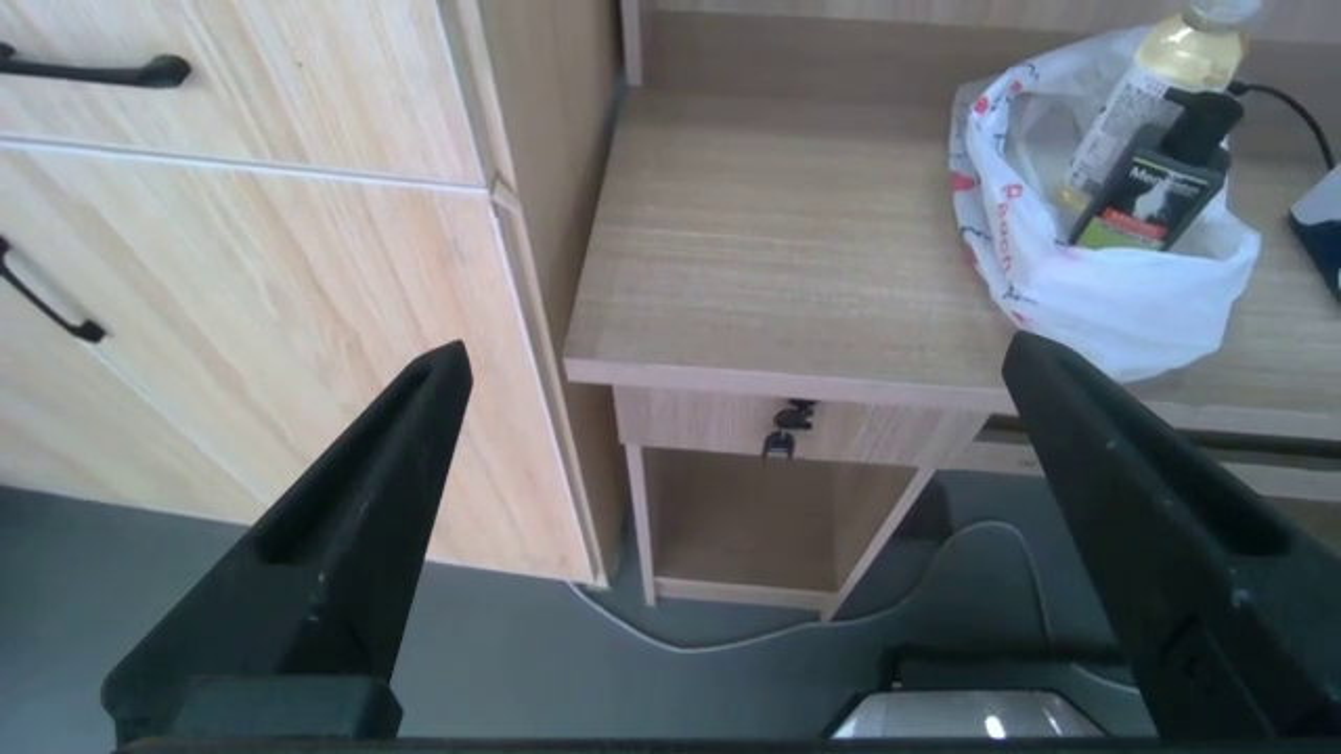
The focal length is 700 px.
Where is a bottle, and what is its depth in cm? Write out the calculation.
Location: (1166, 179)
Edge pixels: (1126, 151), (1203, 205)
Span in the image = √((1203 − 1126)² + (205 − 151)²) = 94 px
Real span ≈ 6.3 cm
Depth = focal length × real span / span in the image = 700 × 6.3 / 94 = 46.9 cm
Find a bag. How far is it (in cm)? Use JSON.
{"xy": [1134, 304], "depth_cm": 42.7}
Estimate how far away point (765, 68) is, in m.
0.68
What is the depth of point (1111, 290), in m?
0.42
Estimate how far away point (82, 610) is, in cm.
110.7
